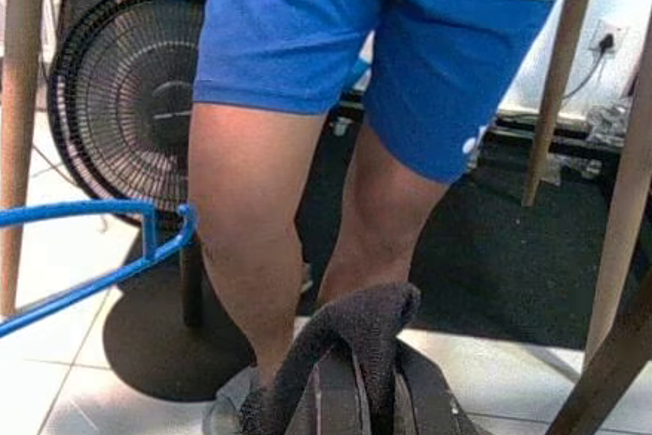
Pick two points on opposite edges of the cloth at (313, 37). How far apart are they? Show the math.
True span: about 29.1 cm
Edges: (207, 6), (503, 94)
Span in the image = sqrt((503 - 207)^2 + (94 - 6)^2) = 309 px
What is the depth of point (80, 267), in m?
1.173
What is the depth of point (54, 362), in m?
0.996
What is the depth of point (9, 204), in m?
0.933
